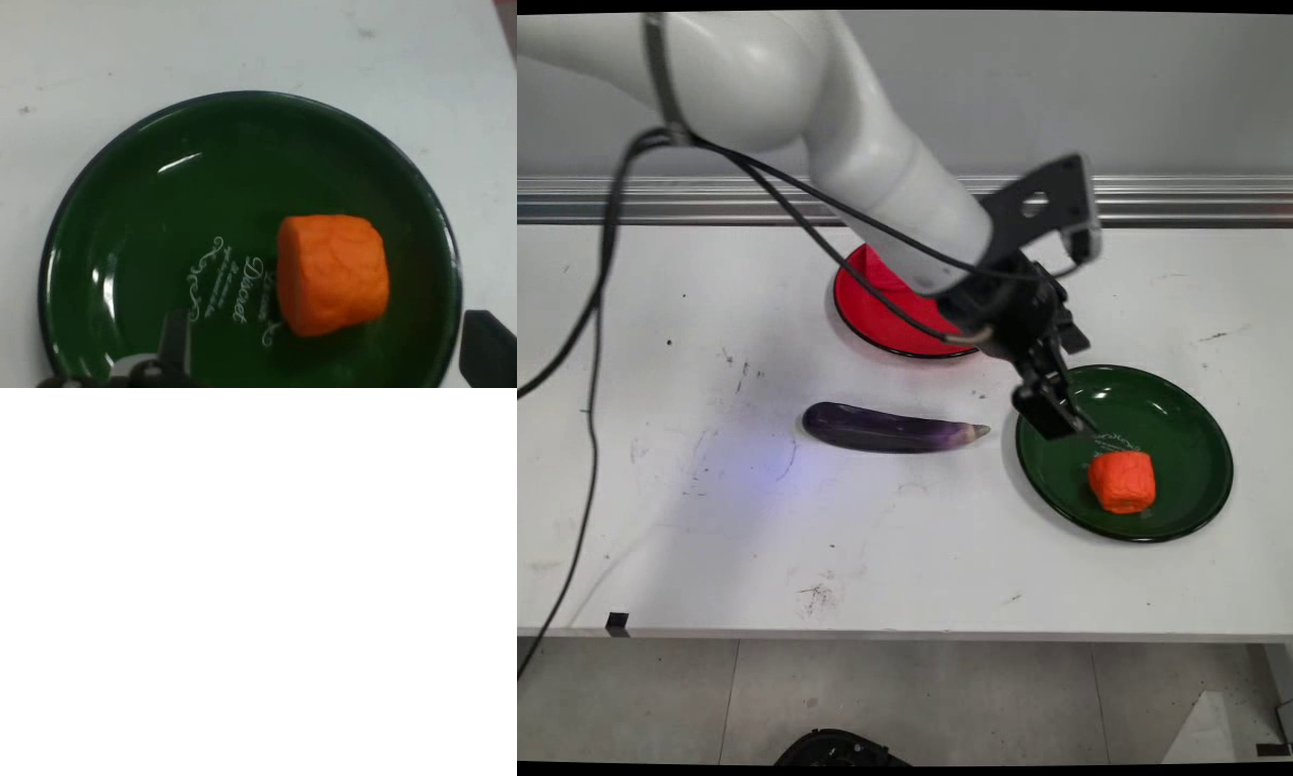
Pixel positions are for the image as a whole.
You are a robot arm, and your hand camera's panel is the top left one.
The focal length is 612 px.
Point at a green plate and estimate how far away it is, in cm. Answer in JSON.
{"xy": [131, 217], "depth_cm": 36.9}
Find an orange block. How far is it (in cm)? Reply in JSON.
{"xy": [331, 274], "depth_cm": 29.7}
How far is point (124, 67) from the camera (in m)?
0.43
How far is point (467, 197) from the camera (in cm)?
37.1
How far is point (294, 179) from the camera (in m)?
0.38
